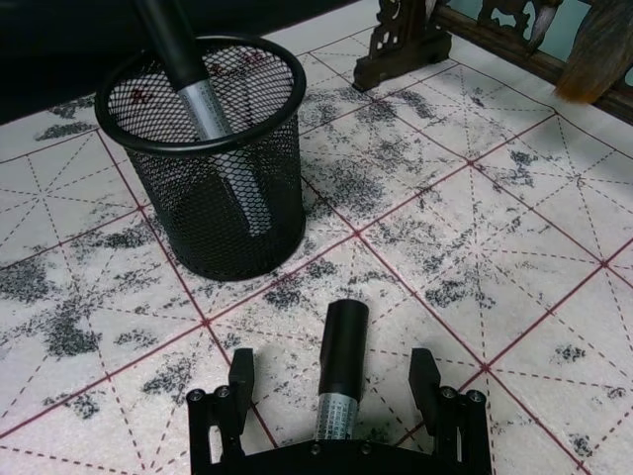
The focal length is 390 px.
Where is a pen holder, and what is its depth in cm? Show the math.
Position in the image: (201, 183)
Opposite edges: (130, 157), (299, 157)
Apparent size = 299 - 130 = 169 px
Real size ~ 7.6 cm
Depth = focal length * real size / apparent size = 390 * 7.6 / 169 = 17.5 cm
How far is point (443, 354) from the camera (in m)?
0.192
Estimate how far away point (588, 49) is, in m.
0.195
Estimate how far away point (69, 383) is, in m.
0.183
